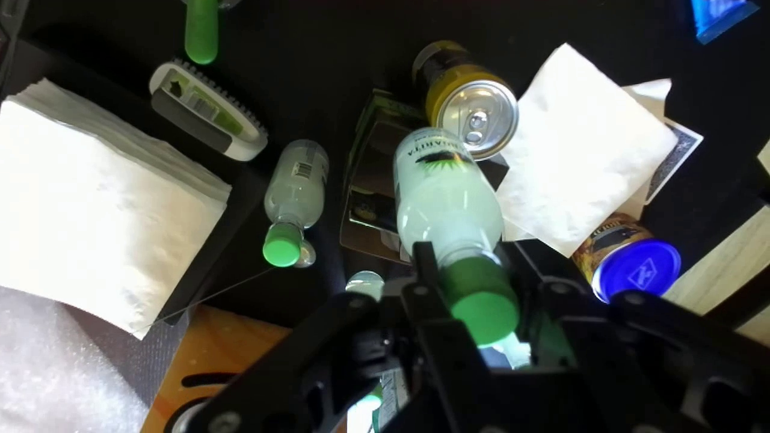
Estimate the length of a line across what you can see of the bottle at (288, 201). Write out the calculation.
Physical span ≈ 4.7 cm
Opposite edges: (266, 194), (321, 212)
Span in the image = √((321 − 266)² + (212 − 194)²) = 58 px
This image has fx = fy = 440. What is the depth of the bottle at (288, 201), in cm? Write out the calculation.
Distance = focal length × physical span ÷ span in the image = 440 × 4.7 ÷ 58 = 35.7 cm
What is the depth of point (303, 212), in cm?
34.7
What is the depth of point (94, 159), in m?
0.35
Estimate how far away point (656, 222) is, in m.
0.52
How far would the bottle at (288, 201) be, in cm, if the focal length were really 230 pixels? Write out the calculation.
Distance = focal length × physical span ÷ span in the image = 230 × 4.7 ÷ 58 = 18.6 cm
